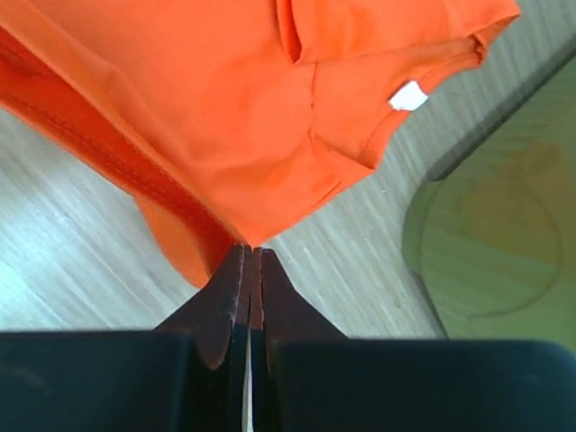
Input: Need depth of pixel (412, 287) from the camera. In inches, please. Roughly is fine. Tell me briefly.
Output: The distance from the camera to pixel (412, 287) is 16 in.
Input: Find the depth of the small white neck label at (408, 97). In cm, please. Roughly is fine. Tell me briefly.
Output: The small white neck label at (408, 97) lies at roughly 36 cm from the camera.
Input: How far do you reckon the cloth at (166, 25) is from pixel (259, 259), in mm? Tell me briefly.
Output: Between the cloth at (166, 25) and pixel (259, 259), the distance is 181 mm.
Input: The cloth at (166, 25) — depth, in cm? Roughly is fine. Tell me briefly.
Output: Seen from the camera, the cloth at (166, 25) lies at a depth of 26 cm.
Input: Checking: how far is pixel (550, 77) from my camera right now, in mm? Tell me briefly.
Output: The z-distance from the camera to pixel (550, 77) is 457 mm.
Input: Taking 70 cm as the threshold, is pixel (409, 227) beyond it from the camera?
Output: No.
